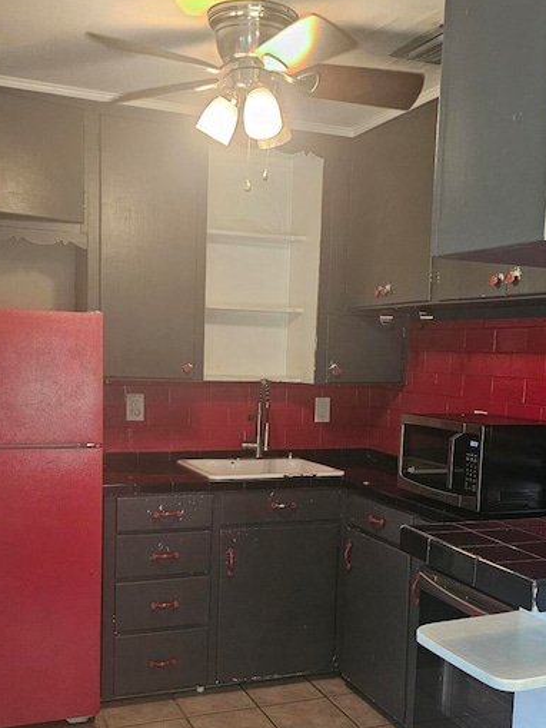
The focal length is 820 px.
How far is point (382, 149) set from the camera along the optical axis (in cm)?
357

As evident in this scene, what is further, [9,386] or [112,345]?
[112,345]

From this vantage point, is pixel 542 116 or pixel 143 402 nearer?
pixel 542 116

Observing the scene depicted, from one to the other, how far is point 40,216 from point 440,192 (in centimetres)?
214

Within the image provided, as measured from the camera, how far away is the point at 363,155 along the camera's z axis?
3.73 metres

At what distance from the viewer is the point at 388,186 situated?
11.5 ft

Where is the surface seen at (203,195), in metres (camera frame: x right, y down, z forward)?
(-0.30, -0.72, 3.60)

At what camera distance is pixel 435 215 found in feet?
5.19

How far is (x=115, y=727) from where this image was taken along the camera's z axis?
9.94 feet

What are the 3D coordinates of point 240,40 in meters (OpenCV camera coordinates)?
(-0.10, -0.96, 2.55)

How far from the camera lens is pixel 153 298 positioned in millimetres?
3506

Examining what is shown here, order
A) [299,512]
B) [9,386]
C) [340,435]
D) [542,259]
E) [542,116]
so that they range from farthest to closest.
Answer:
1. [340,435]
2. [299,512]
3. [9,386]
4. [542,259]
5. [542,116]

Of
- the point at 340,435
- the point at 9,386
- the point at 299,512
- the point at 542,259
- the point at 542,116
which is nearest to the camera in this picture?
the point at 542,116

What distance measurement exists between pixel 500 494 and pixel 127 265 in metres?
1.77

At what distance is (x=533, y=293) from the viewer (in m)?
2.60

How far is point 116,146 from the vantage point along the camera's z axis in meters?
3.43

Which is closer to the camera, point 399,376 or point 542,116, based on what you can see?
point 542,116

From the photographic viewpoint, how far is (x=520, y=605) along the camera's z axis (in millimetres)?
1219

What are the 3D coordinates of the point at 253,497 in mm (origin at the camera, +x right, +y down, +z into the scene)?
(-79, 547, 3332)

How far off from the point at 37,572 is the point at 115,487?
1.41 ft

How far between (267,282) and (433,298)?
3.52ft

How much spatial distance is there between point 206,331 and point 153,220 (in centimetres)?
62

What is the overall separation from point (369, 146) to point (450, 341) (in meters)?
0.92
